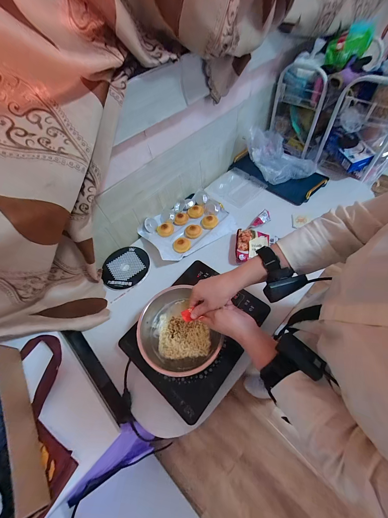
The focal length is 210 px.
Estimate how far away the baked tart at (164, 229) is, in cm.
83.3
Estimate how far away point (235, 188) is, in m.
0.92
